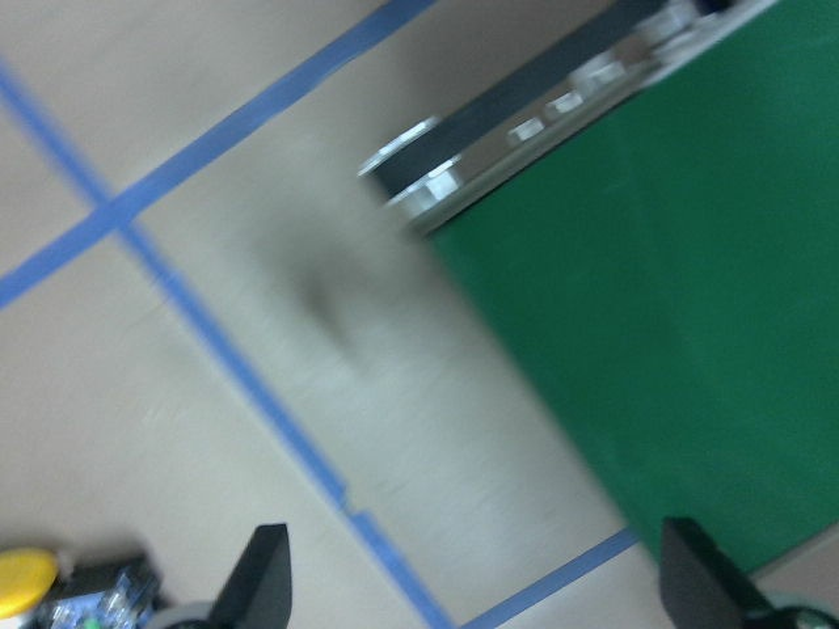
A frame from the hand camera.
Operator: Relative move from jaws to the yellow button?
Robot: left by 173 mm; down by 54 mm; forward by 77 mm
